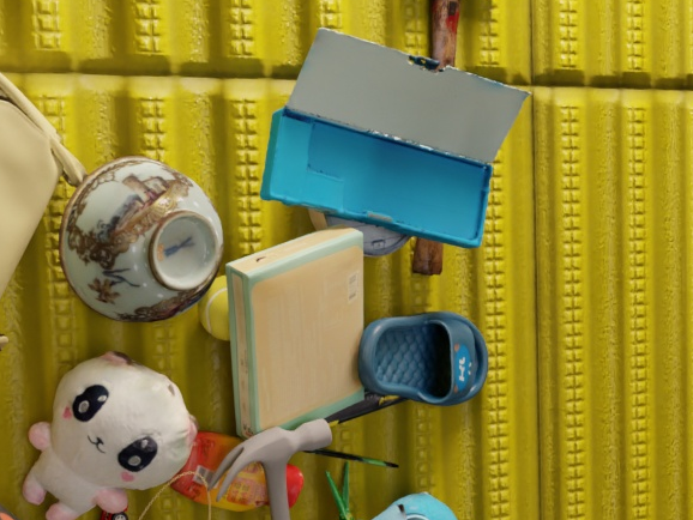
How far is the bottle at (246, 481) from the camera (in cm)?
110.9
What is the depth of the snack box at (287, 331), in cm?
108.3
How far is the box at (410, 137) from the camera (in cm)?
108.7
